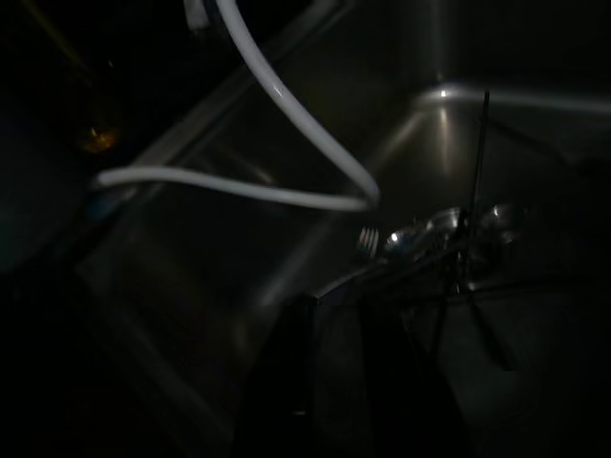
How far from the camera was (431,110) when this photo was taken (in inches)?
20.24

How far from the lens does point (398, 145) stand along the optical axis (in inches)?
19.62

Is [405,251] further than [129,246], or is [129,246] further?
[405,251]

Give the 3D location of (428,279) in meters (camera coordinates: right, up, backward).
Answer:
(0.117, -0.050, -0.388)

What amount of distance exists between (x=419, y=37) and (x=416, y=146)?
0.431ft

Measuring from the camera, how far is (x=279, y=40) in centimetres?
37.4

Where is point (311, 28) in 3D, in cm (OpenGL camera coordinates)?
(0.1, 20.0, -38.4)

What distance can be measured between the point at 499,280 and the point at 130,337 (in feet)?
1.041

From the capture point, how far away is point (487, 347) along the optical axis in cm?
31.5

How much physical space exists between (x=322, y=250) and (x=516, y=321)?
202 millimetres

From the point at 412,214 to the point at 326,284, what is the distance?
12.7 cm

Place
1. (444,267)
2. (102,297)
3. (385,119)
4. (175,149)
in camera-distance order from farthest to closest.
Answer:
(385,119), (444,267), (175,149), (102,297)

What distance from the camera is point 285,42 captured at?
1.223 ft

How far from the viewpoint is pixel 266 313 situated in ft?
1.320

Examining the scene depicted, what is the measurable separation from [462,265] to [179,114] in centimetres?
30.0

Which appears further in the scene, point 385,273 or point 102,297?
point 385,273

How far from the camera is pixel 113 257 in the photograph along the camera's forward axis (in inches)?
10.90

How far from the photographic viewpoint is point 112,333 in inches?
8.43

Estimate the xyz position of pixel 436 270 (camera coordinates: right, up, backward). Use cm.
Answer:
(12.7, -4.2, -39.2)

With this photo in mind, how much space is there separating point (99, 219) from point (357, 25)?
323 millimetres

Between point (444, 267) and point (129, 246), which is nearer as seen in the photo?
point (129, 246)

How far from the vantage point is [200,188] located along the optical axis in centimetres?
32.9

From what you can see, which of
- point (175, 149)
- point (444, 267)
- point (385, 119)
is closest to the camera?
point (175, 149)
